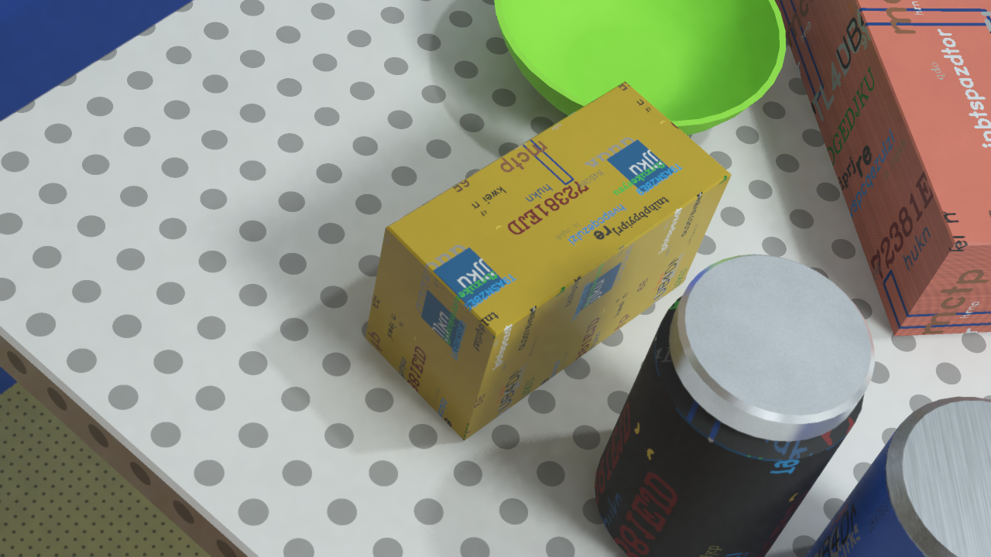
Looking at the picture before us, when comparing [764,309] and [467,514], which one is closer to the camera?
[764,309]

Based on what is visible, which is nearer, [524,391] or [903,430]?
[903,430]

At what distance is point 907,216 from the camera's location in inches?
26.59

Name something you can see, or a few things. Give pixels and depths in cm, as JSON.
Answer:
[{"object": "jar", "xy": [734, 411], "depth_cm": 51.2}, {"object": "box", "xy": [540, 256], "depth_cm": 58.9}]

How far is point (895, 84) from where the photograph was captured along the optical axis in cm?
68.7

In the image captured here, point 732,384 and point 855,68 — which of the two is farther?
point 855,68

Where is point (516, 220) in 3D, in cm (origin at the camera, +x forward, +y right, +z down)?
(59.7, 0.8, -2.2)

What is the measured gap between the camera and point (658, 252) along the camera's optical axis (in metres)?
0.63

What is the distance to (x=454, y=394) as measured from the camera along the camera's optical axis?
0.61m

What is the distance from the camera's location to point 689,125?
2.256 ft

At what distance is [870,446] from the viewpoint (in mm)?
655

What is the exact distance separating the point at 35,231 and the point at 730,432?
30.1 centimetres

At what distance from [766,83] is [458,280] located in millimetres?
209

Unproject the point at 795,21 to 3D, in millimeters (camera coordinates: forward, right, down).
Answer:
(780, 147, -126)

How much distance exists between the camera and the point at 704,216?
64.4 centimetres

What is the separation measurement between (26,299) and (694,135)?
1.012ft

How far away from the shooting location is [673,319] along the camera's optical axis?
1.757ft

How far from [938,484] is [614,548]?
5.47 inches
